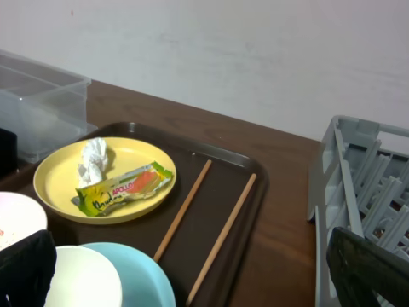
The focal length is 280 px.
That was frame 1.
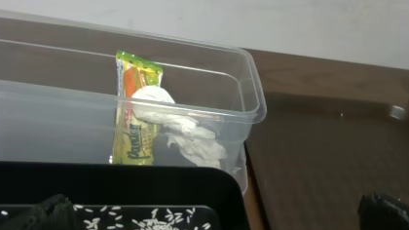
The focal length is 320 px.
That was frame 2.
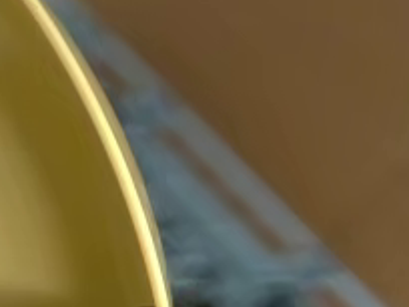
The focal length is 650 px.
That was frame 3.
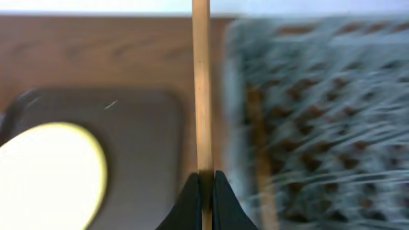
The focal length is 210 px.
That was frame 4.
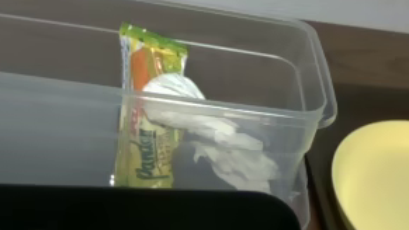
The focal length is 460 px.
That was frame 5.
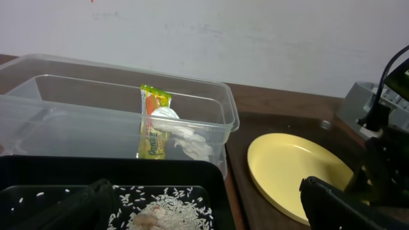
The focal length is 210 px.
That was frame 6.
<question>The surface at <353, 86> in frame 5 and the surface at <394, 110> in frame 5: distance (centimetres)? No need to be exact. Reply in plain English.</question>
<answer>approx 5 centimetres</answer>
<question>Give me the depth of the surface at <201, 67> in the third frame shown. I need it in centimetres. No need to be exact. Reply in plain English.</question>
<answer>That's 64 centimetres.</answer>
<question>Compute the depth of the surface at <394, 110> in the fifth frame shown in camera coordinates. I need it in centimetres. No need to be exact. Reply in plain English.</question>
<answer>44 centimetres.</answer>
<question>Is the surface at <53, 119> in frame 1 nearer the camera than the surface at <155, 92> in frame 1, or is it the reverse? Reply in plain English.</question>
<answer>The surface at <53, 119> in frame 1.</answer>
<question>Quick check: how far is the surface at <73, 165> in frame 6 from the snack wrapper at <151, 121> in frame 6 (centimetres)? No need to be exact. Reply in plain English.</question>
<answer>Best guess: 11 centimetres.</answer>
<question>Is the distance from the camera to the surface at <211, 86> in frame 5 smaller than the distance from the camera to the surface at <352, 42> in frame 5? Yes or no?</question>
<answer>Yes.</answer>
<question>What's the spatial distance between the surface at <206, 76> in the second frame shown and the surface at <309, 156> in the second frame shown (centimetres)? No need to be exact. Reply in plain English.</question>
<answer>Best guess: 15 centimetres.</answer>
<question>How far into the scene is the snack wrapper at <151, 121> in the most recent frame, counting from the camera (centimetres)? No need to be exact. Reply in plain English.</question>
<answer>25 centimetres, roughly.</answer>
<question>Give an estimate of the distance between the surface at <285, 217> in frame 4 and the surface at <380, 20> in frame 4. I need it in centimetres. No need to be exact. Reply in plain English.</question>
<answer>The distance is about 30 centimetres.</answer>
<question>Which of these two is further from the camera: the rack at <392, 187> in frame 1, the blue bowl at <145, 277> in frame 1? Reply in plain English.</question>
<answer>The rack, it's more distant.</answer>
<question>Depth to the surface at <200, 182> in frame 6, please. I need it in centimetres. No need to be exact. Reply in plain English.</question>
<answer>It's about 28 centimetres away.</answer>
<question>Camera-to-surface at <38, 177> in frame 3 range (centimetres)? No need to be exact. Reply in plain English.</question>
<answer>Estimated at 12 centimetres.</answer>
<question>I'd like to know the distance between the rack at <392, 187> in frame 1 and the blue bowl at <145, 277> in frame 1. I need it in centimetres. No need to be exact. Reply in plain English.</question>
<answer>Best guess: 28 centimetres.</answer>
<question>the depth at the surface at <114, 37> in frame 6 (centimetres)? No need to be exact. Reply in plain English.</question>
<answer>53 centimetres.</answer>
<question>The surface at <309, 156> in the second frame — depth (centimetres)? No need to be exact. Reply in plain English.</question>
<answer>Around 38 centimetres.</answer>
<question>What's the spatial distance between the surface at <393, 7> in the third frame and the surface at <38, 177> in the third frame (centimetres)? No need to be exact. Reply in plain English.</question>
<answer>Close to 46 centimetres.</answer>
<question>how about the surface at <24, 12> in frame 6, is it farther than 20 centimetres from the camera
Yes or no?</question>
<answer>Yes.</answer>
